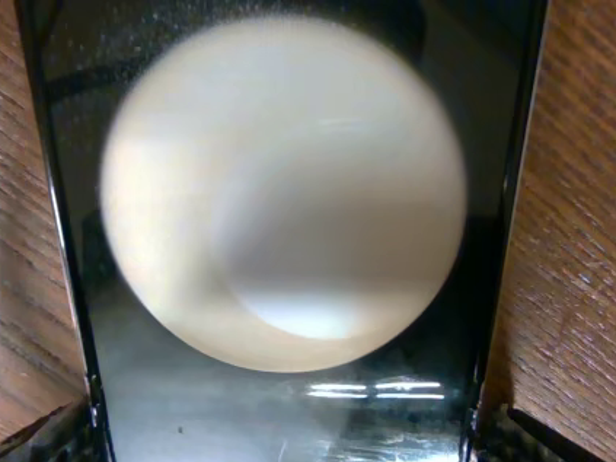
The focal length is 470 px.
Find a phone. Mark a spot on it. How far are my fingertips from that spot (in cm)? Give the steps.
Where the fingertips would meet: at (300, 430), depth ≈ 9.5 cm
Phone: at (344, 436), depth ≈ 9.0 cm
Ahead = object depth - fingertip depth = 9.0 - 9.5 = -0.5 cm
Right of the fingertips ≈ 0.8 cm
Down from the fingertips ≈ -0.1 cm
Distance = sqrt(ahead^2 + right^2 + down^2) = sqrt((-0.5)^2 + 0.8^2 + (-0.1)^2) = 0.9 cm
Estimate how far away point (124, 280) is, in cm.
8.0
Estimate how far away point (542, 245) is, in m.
0.08
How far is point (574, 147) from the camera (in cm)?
7.7
